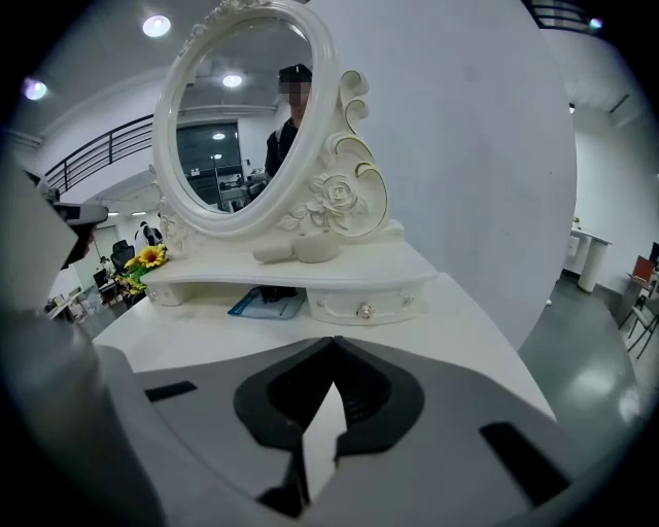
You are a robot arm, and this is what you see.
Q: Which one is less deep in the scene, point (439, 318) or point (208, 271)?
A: point (439, 318)
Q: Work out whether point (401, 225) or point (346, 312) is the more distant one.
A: point (401, 225)
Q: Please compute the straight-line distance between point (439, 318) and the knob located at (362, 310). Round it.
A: 0.13 metres
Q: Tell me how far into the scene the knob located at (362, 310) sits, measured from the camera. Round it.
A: 0.22 metres
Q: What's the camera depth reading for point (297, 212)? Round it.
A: 0.29 metres
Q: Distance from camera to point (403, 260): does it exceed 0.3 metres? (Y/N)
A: N
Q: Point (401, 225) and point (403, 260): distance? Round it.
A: 0.10 metres
